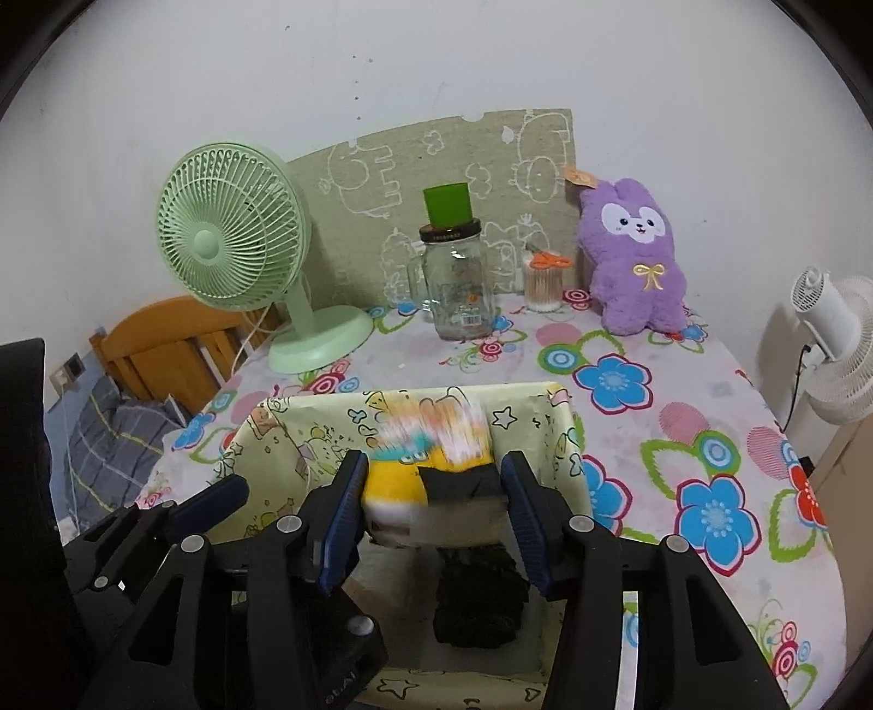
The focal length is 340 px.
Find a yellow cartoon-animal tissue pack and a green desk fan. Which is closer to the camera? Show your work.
Yellow cartoon-animal tissue pack: pixel (431, 489), depth ≈ 10.5 cm
Green desk fan: pixel (234, 232), depth ≈ 28.2 cm
Compare the depths: 10.5 < 28.2
Answer: yellow cartoon-animal tissue pack
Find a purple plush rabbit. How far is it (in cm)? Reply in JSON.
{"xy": [638, 282], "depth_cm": 32.7}
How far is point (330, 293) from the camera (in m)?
0.564
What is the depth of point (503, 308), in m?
0.464
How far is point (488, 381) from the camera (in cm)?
34.0
